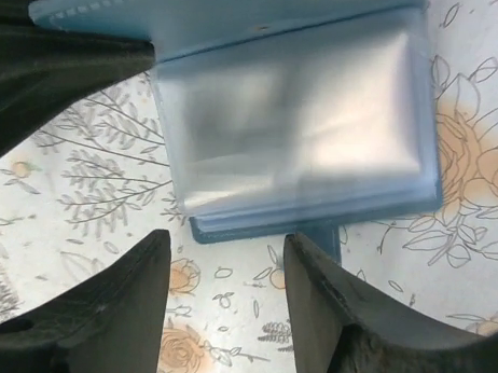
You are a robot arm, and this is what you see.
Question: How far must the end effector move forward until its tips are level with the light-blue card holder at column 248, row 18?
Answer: Approximately 44 millimeters

